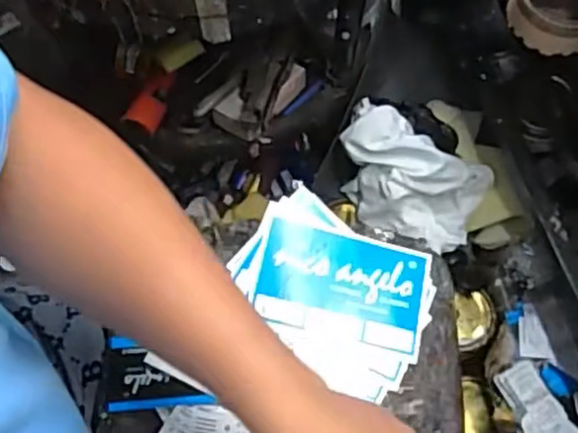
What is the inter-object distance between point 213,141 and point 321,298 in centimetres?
35.9

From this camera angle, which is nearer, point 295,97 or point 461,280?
point 295,97

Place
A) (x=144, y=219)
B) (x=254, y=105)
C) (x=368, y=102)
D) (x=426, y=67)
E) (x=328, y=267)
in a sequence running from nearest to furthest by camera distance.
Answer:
(x=144, y=219) < (x=328, y=267) < (x=254, y=105) < (x=368, y=102) < (x=426, y=67)

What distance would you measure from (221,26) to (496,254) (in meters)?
0.513

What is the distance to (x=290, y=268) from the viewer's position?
505 millimetres

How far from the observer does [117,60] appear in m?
0.791

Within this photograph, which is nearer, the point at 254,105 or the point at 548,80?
the point at 254,105

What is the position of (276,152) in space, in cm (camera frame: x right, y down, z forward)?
(-1.8, -9.5, 100.8)

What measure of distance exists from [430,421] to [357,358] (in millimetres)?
68

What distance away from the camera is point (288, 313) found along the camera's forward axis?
1.621 ft

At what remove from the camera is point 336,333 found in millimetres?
495

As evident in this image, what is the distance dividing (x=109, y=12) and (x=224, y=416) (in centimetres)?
36.0

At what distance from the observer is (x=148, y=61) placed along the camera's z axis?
0.791 m

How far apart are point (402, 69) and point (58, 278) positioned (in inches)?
31.95

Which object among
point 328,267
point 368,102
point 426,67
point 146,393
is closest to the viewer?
point 146,393

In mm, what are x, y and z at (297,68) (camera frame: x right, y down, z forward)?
(10, -182, 834)

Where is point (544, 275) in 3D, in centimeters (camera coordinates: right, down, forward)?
(32.0, 7.4, 84.1)

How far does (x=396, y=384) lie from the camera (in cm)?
48.7

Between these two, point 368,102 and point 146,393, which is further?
point 368,102

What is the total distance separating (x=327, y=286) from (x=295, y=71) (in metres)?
0.401

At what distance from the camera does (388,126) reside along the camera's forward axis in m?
0.859

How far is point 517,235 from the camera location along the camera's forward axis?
2.860ft

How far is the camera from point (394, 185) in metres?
0.856
